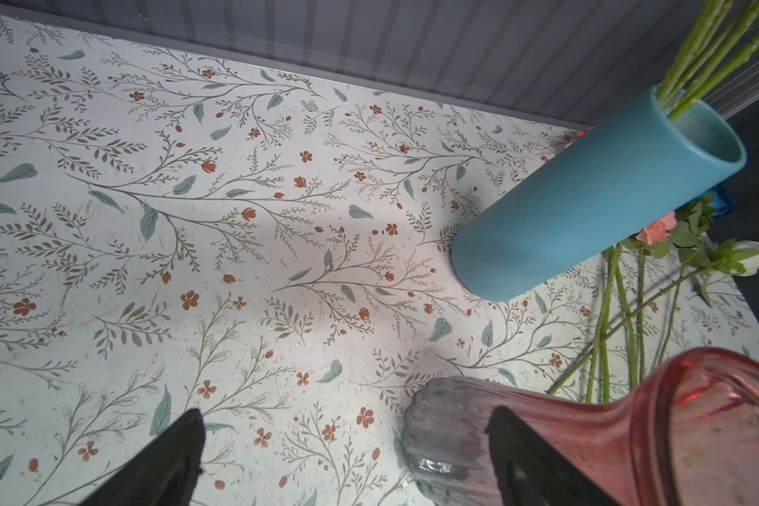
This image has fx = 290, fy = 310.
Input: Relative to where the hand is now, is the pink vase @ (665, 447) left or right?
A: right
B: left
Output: A
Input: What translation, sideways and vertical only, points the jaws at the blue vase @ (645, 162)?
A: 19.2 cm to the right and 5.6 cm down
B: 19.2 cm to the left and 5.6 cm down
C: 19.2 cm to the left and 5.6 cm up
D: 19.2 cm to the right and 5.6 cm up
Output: D
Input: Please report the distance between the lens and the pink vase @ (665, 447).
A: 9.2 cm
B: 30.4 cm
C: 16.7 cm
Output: A
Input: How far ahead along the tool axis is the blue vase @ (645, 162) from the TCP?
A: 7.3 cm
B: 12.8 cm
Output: B
